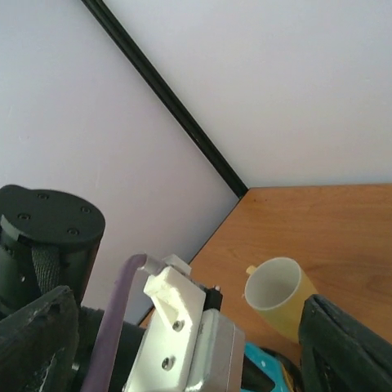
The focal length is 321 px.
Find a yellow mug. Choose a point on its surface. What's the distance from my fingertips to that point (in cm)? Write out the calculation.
Where the fingertips would meet: at (191, 303), depth ≈ 9.6 cm
Yellow mug: at (279, 293), depth ≈ 43.4 cm
Ahead = object depth - fingertip depth = 43.4 - 9.6 = 33.8 cm
Right of the fingertips ≈ 12.5 cm
Down from the fingertips ≈ 10.2 cm
Distance = √(ahead² + right² + down²) = √(33.8² + 12.5² + 10.2²) = 37.5 cm
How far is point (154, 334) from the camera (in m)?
0.17
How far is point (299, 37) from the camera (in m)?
0.47
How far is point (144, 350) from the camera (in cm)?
16.9
